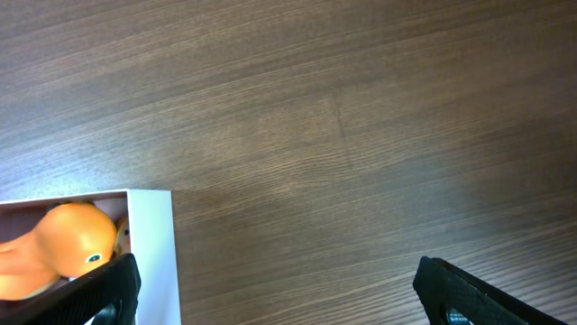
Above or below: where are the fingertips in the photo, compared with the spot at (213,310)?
Above.
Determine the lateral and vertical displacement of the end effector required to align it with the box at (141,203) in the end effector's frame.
Left 131 millimeters; down 72 millimeters.
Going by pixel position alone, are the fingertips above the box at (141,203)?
No.
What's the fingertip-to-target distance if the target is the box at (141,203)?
211 millimeters.
